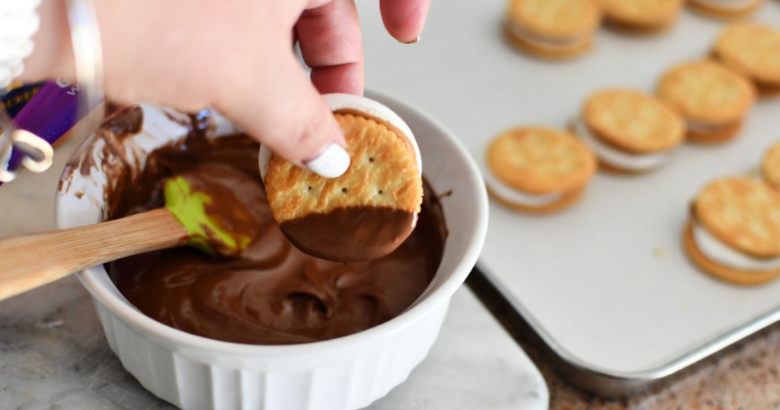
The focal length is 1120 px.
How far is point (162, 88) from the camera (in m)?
0.292
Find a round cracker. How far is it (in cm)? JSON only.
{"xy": [359, 181], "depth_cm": 34.4}
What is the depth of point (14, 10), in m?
0.273
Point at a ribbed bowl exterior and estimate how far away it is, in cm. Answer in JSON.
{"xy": [266, 383], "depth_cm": 32.5}
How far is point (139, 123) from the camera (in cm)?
39.3
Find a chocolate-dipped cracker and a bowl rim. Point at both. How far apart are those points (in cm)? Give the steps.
Chocolate-dipped cracker: at (354, 193), depth ≈ 34.4 cm
Bowl rim: at (314, 347), depth ≈ 31.3 cm
Difference across the image ≈ 4.5 cm
Depth difference = 34.4 - 31.3 = 3.1 cm
Straight-line distance = √(difference across the image² + depth difference²) = √(4.5² + 3.1²) = 5.5 cm
